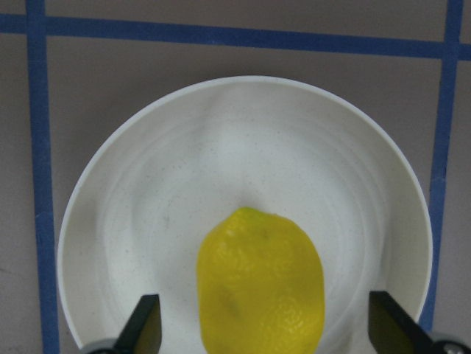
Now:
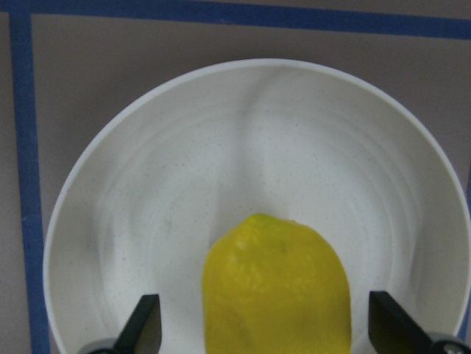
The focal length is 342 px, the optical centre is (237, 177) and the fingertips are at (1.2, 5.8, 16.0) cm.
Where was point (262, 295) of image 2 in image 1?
[248, 273]
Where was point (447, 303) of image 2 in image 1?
[412, 287]
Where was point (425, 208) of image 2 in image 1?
[391, 204]
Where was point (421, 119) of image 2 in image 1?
[387, 127]
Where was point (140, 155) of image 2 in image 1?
[142, 159]
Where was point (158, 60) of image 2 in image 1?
[158, 76]
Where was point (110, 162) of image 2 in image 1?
[116, 165]
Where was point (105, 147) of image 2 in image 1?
[112, 152]
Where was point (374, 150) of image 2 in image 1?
[346, 153]
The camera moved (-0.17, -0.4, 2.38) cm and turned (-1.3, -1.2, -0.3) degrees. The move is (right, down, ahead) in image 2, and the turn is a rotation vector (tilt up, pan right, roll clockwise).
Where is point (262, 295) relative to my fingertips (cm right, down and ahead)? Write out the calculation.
Same point in image 1: (248, 273)
Lens distortion: small
With the camera's turn undone = (248, 273) rotated by (1.3, 1.2, 0.3) degrees = (255, 265)
Disparity in y = 265 − 295 = -30 px
Pixels from centre = 265 − 177 = 88 px
Depth = (focal length × move down − pixels from centre × move ahead) ÷ disparity = (342 × (-0.4) − 88 × 2.38) ÷ (-30) = (-136.8 − 209.44) ÷ (-30) = -346.24 ÷ (-30) = 11.5 cm
Right of the camera = (x − centre x) × depth ÷ focal length = (262 − 237) × 11.5 ÷ 342 = 0.8 cm
Down from the camera = (y − centre y) × depth ÷ focal length = (295 − 177) × 11.5 ÷ 342 = 4.0 cm
Offset = (right, down, depth) − fingertips = (0.8, 4.0, 11.5) − (1.2, 5.8, 16.0) = (-0.4, -1.8, -4.5) cm
Between the fingers? no
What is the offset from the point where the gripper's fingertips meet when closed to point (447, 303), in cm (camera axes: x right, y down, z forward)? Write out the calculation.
Same point in image 1: (412, 287)
Lens distortion: small
With the camera's turn undone = (412, 287) rotated by (1.3, 1.2, 0.3) degrees = (419, 281)
Disparity in x = 419 − 447 = -28 px
Pixels from centre = 419 − 237 = 182 px
Depth = (focal length × move right − pixels from centre × move ahead) ÷ disparity = (342 × (-0.17) − 182 × 2.38) ÷ (-28) = (-58.14 − 433.16) ÷ (-28) = -491.3 ÷ (-28) = 17.5 cm
Right of the camera = (x − centre x) × depth ÷ focal length = (447 − 237) × 17.5 ÷ 342 = 10.7 cm
Down from the camera = (y − centre y) × depth ÷ focal length = (303 − 177) × 17.5 ÷ 342 = 6.4 cm
Offset = (right, down, depth) − fingertips = (10.7, 6.4, 17.5) − (1.2, 5.8, 16.0) = (9.5, 0.6, 1.5) cm
Between the fingers? no
